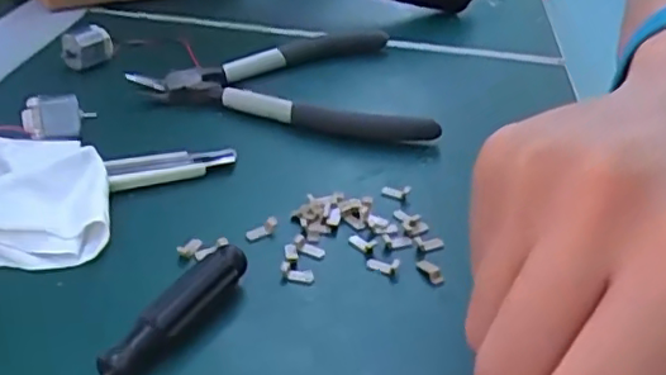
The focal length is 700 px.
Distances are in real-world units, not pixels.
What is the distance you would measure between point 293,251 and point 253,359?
2.06 inches

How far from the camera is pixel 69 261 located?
0.24m

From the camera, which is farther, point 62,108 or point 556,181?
point 62,108

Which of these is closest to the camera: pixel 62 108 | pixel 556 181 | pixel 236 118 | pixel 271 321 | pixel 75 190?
pixel 556 181

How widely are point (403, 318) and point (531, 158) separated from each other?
9.8 cm

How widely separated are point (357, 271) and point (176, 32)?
259 mm

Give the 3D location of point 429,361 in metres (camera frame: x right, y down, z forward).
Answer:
(0.031, 0.056, 0.225)

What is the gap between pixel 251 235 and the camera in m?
0.27

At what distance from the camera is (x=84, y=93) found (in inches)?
13.77

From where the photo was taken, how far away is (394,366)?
0.22 metres

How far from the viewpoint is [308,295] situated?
0.24 m

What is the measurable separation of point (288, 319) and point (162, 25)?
0.895 ft

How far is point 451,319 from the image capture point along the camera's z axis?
0.24 metres

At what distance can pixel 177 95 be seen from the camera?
345 mm

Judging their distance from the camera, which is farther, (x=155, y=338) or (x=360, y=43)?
(x=360, y=43)

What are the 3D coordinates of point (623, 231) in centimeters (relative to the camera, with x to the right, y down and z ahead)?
(5.8, 0.9, 14.0)

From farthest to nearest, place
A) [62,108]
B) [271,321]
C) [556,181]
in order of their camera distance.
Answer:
[62,108]
[271,321]
[556,181]

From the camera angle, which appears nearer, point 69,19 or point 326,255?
point 326,255

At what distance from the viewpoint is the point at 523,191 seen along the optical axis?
16.0 cm

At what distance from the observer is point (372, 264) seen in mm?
256

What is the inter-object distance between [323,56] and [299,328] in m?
0.22

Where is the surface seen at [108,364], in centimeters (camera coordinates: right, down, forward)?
(-6.3, 5.0, 19.8)

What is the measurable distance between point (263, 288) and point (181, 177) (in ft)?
0.23
